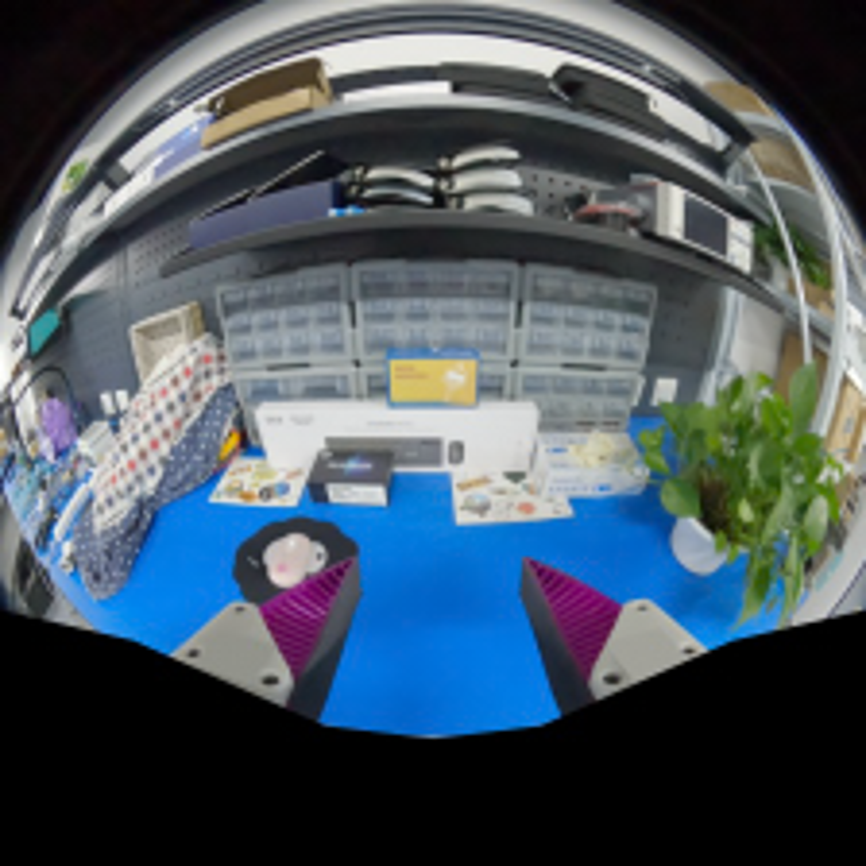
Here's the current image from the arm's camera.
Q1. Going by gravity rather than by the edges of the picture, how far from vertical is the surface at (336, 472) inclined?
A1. about 86 deg

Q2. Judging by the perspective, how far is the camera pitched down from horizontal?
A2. about 32 deg

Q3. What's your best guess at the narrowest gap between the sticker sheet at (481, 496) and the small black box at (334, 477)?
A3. about 110 mm

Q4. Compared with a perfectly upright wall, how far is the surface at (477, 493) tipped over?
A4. about 90 deg

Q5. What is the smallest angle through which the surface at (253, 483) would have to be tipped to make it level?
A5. about 1 deg

